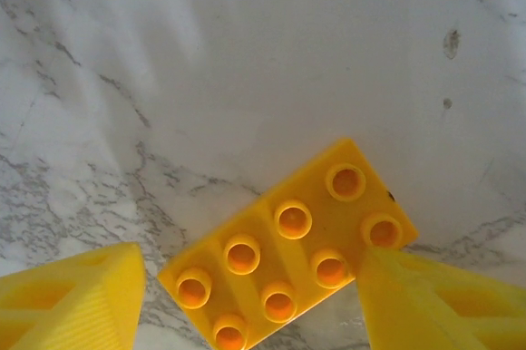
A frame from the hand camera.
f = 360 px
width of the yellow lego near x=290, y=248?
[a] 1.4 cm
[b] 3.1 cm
b
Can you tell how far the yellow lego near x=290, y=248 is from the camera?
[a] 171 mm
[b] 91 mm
b
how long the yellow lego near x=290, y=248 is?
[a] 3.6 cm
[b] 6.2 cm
b
